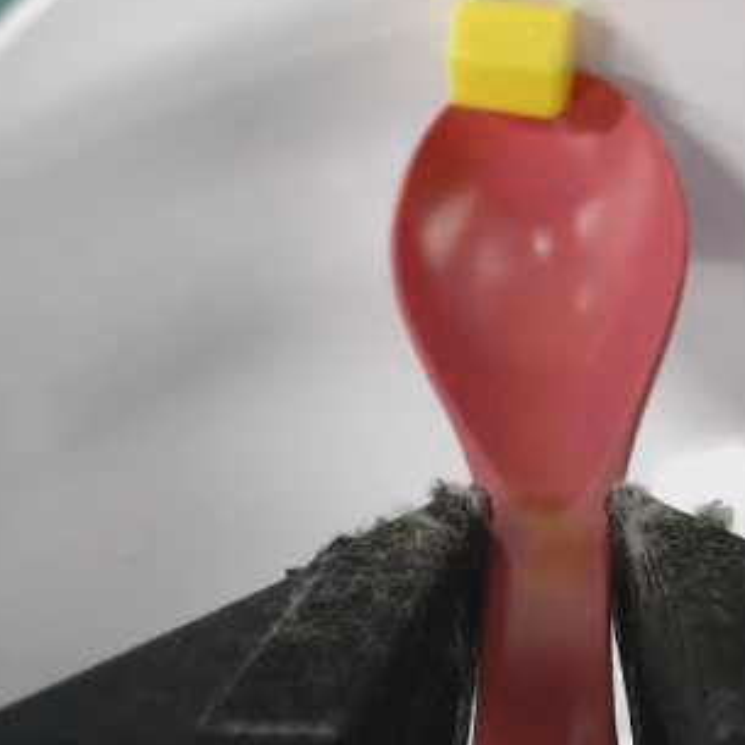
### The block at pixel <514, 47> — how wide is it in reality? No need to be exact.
15 mm.

